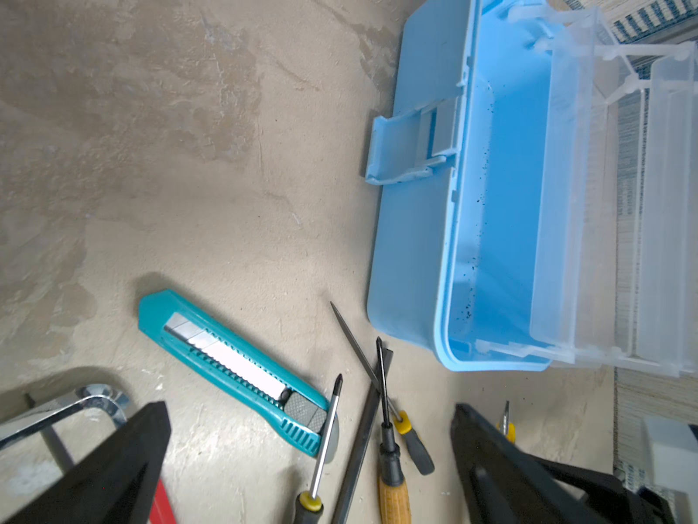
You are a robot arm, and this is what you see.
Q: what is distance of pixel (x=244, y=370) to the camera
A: 6.7 inches
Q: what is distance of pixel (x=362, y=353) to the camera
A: 8.6 inches
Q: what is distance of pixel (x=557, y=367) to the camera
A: 17.8 inches
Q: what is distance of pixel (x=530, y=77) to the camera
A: 12.2 inches
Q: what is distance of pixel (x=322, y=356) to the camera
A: 8.4 inches
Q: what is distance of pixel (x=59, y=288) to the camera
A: 4.7 inches
